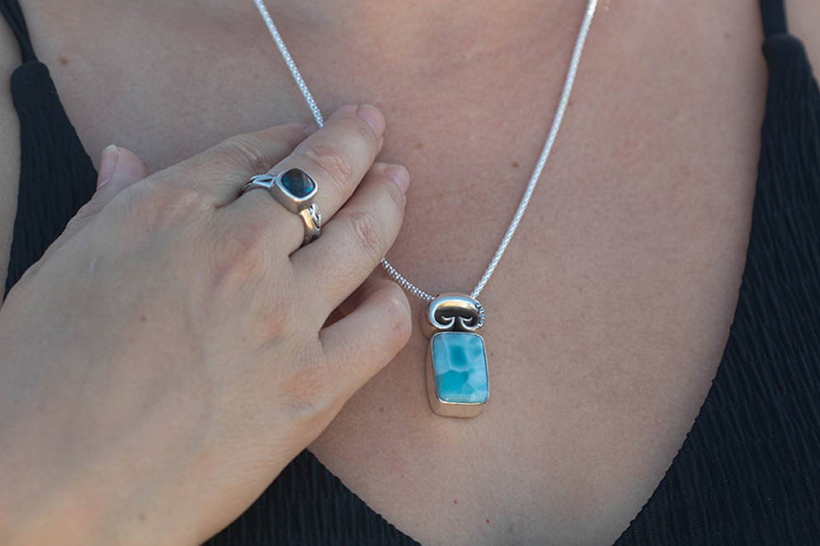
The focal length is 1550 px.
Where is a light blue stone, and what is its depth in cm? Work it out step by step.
Pixel: (460, 367)
Edges: (450, 332), (469, 402)
Apparent span = √((469 − 450)² + (402 − 332)²) = 73 px
Real span ≈ 2.0 cm
Distance from the camera = focal length × real span ÷ apparent span = 1550 × 2.0 ÷ 73 = 42.5 cm
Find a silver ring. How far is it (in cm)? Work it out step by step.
Pixel: (292, 197)
Edges: (257, 174), (321, 223)
Apparent span = √((321 − 257)² + (223 − 174)²) = 81 px
Real span ≈ 2.1 cm
Distance from the camera = focal length × real span ÷ apparent span = 1550 × 2.1 ÷ 81 = 40.2 cm
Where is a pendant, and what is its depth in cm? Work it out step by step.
Pixel: (455, 355)
Edges: (453, 294), (460, 415)
Apparent span = √((460 − 453)² + (415 − 294)²) = 121 px
Real span ≈ 3.3 cm
Distance from the camera = focal length × real span ÷ apparent span = 1550 × 3.3 ÷ 121 = 42.3 cm
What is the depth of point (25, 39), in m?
0.450
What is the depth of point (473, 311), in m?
0.435
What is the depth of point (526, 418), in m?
0.424
